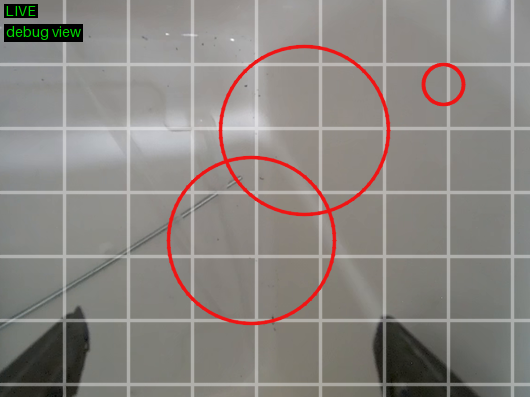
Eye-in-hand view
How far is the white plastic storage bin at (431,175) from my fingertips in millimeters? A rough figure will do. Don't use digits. seventy-three millimetres
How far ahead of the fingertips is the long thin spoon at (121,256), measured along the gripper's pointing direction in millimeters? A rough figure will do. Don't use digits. forty-eight millimetres
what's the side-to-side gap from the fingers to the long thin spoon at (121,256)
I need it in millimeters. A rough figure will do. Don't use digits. forty-eight millimetres left
